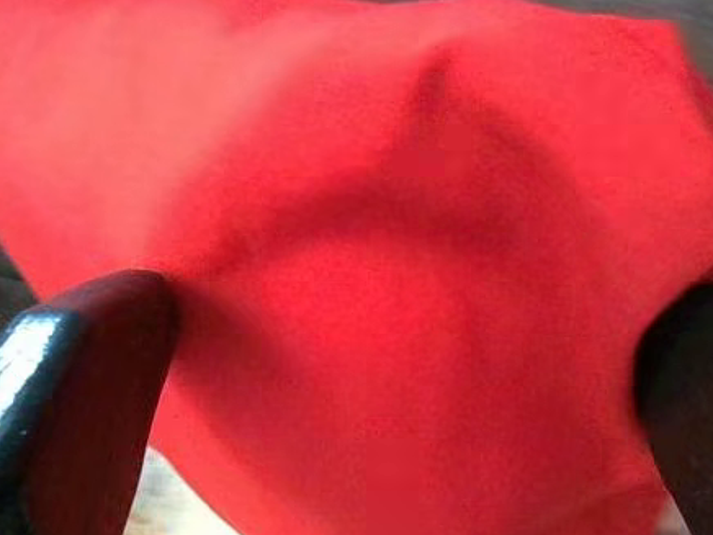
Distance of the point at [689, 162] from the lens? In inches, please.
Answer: About 3.0 inches.
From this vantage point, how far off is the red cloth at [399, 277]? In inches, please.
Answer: About 3.6 inches.
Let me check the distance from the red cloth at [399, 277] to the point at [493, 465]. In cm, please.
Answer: About 3.1 centimeters.
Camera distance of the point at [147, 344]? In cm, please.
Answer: About 8.8 centimeters.
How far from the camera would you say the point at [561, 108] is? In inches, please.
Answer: About 3.2 inches.
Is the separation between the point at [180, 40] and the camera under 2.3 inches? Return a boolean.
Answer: False
